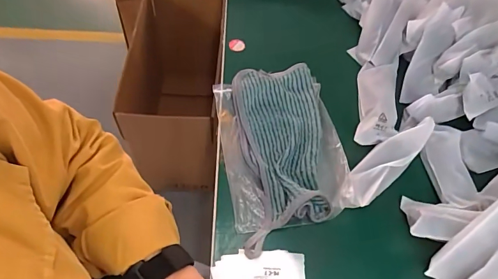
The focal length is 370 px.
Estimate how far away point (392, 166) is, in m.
0.406
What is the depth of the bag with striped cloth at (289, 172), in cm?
44.2
